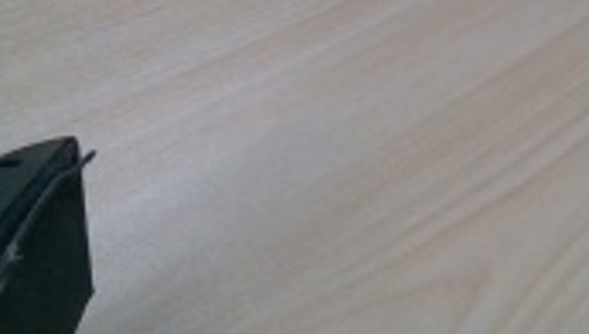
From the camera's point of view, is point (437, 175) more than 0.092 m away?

yes

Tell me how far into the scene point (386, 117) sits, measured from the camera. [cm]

Roughly 17.9 cm.

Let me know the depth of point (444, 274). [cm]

About 16.4 cm.

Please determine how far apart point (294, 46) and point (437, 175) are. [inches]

Estimated: 1.8 in.

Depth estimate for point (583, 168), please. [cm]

About 19.3 cm.

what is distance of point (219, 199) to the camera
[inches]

About 6.1 in from the camera.

